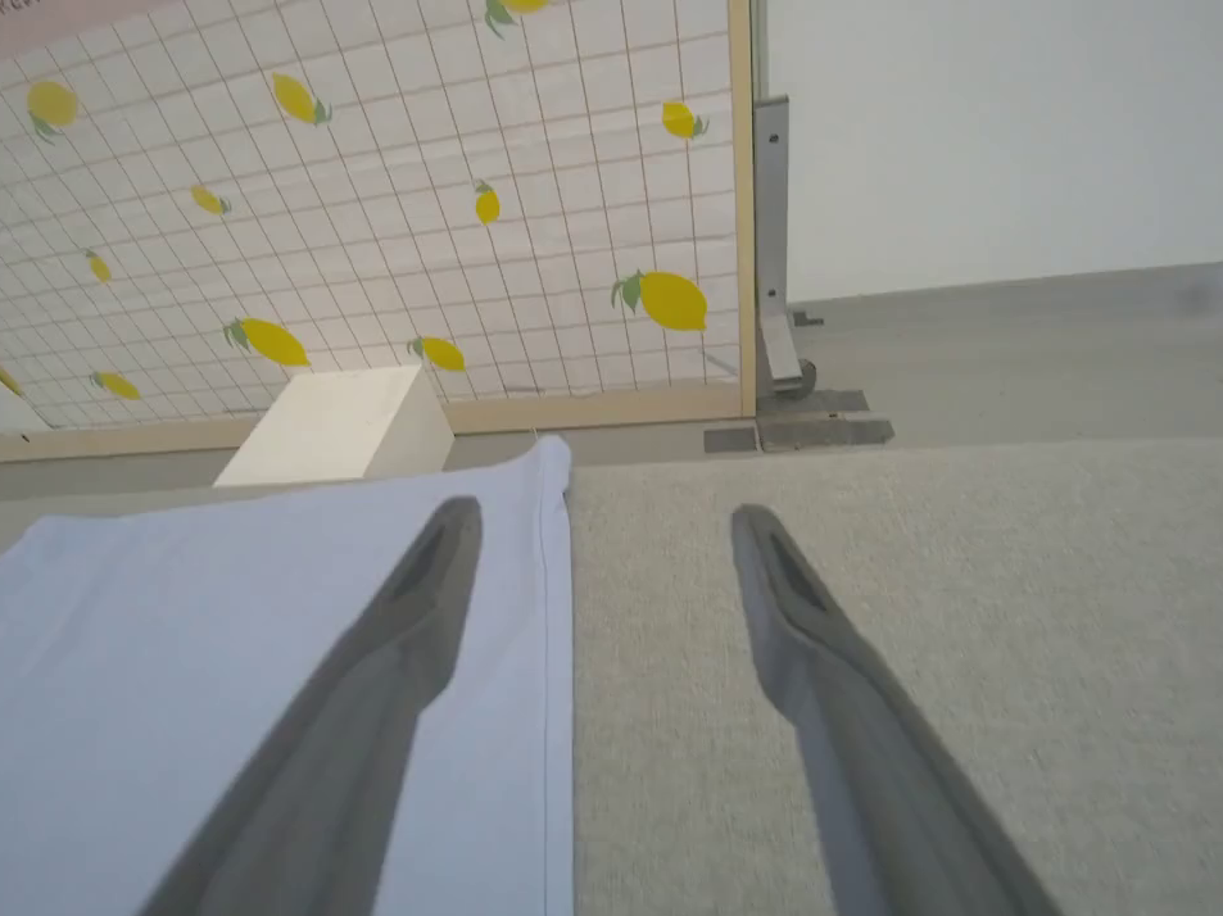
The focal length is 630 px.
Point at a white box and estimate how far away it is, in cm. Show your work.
Position in the image: (353, 425)
Opposite edges: (250, 434), (446, 417)
Span in pixels = √((446 − 250)² + (434 − 417)²) = 197 px
Physical span ≈ 26.9 cm
Depth = focal length × physical span / span in pixels = 630 × 26.9 / 197 = 86.0 cm
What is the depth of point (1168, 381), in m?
0.779
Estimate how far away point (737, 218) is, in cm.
70.4
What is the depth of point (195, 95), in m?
0.687
